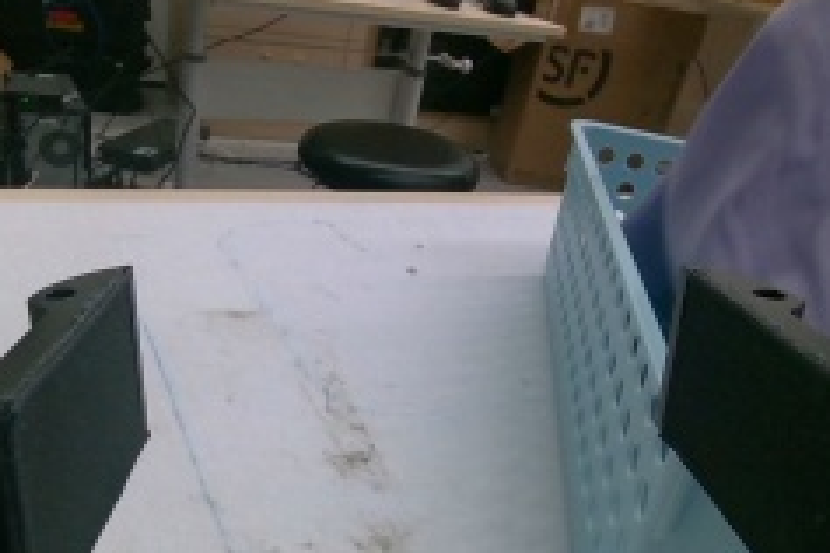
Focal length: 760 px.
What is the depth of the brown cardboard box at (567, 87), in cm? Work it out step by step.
Physical span ≈ 55.9 cm
Endpoints: (514, 72), (666, 115)
Apparent span = √((666 − 514)² + (115 − 72)²) = 158 px
Depth = focal length × physical span / apparent span = 760 × 55.9 / 158 = 268.9 cm
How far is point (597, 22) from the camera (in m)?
2.499
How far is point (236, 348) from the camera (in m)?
0.307
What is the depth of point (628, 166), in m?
0.393
